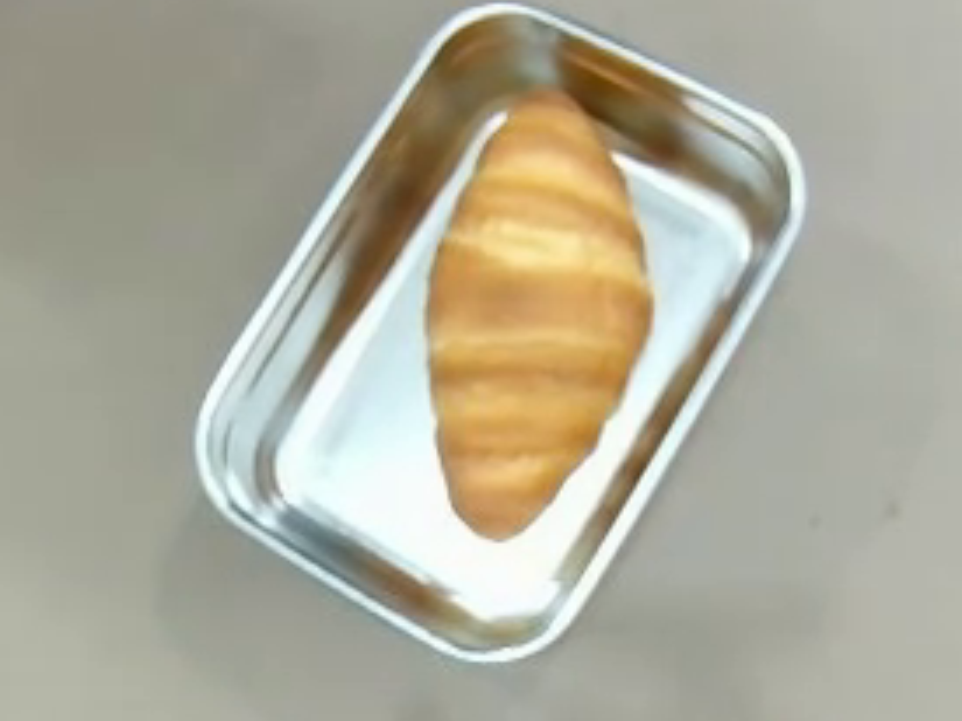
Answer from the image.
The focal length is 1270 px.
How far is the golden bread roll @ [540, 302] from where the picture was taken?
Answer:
approx. 0.372 metres
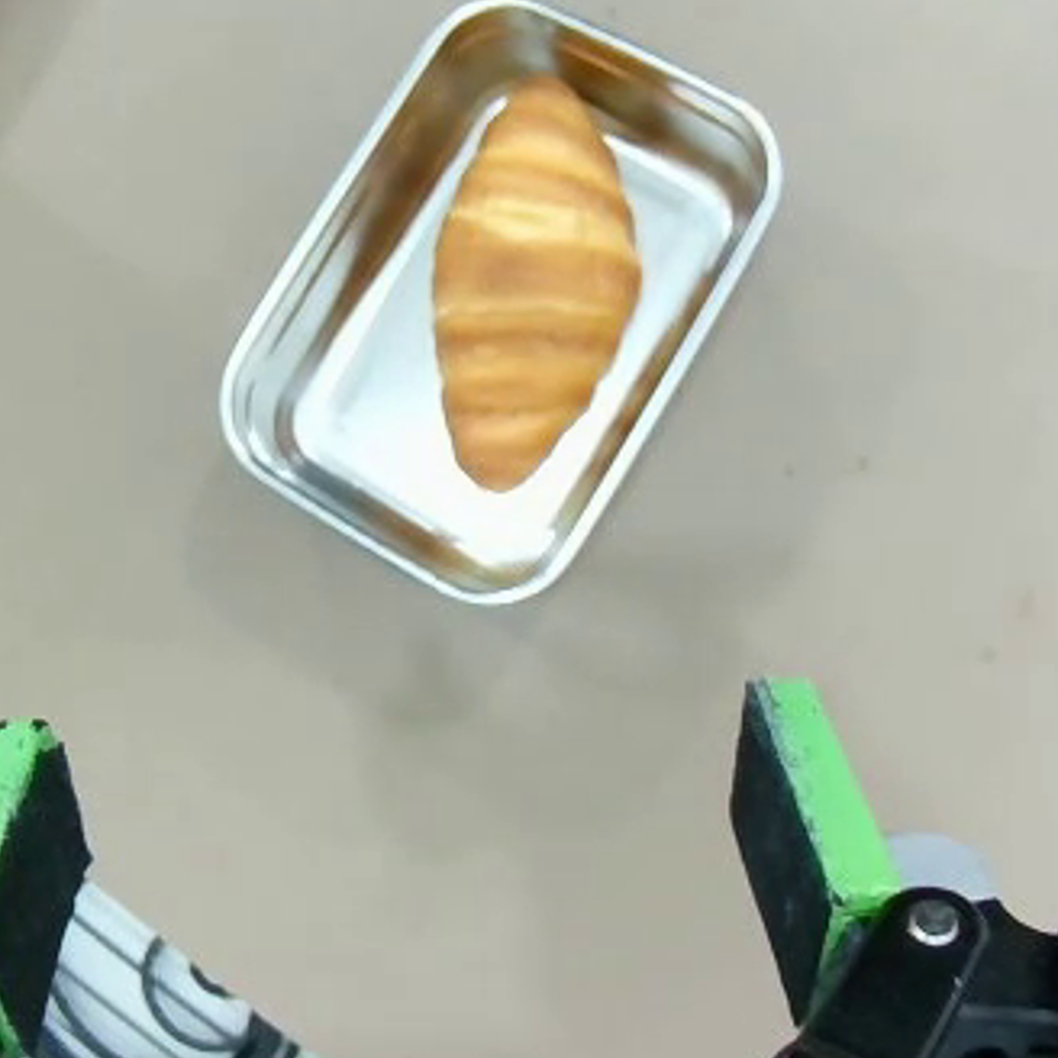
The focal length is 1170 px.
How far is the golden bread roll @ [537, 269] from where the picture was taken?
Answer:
approx. 0.371 metres
